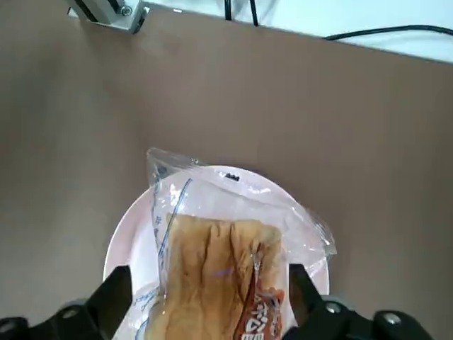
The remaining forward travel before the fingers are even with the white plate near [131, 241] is 3.4 inches.
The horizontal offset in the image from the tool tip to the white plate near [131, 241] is 3.1 inches to the left.
